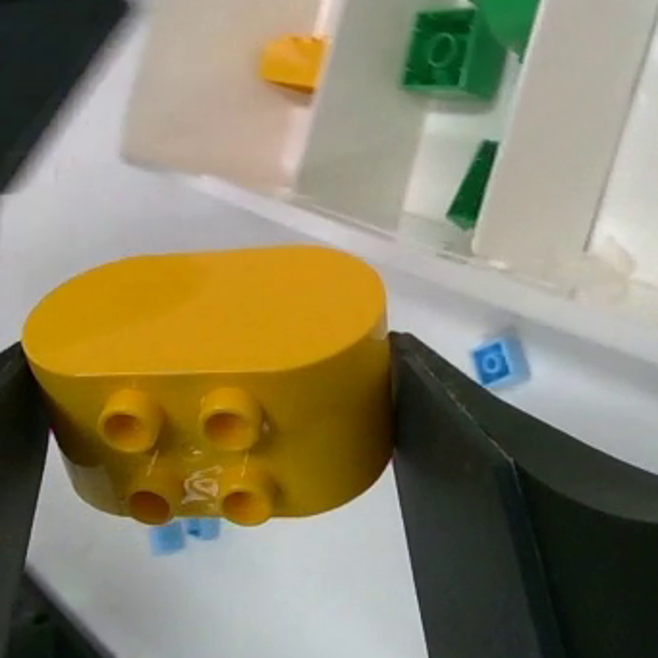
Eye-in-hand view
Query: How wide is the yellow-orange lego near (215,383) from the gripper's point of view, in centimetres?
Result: 5.5cm
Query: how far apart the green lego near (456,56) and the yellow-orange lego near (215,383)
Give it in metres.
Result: 0.214m
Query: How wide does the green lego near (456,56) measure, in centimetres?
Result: 3.7cm
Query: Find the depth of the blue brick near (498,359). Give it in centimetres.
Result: 27.7cm
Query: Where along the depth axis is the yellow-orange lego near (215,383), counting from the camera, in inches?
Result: 4.5in
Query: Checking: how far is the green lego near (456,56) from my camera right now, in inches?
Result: 11.3in
